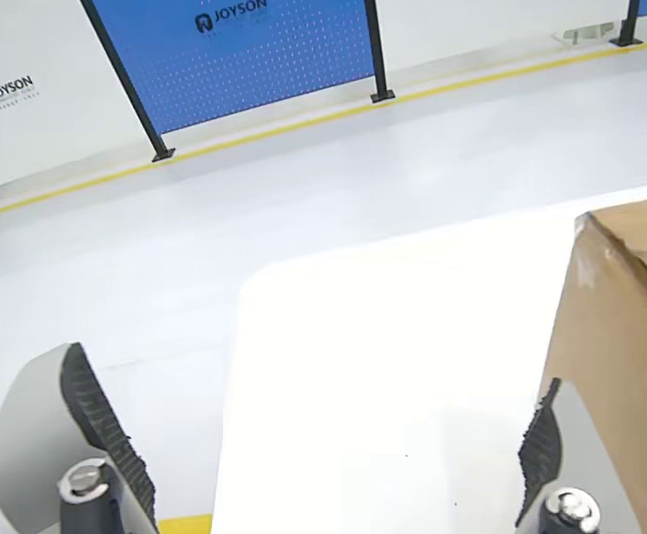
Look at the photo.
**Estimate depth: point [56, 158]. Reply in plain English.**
Its depth is about 9.7 feet.

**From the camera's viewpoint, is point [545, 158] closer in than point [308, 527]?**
no

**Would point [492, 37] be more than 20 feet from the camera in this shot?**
no

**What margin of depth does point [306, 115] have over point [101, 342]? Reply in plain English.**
Depth difference is 4.3 feet.

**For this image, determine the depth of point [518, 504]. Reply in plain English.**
The depth is 0.8 feet.

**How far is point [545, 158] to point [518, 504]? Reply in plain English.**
Approximately 6.4 feet.

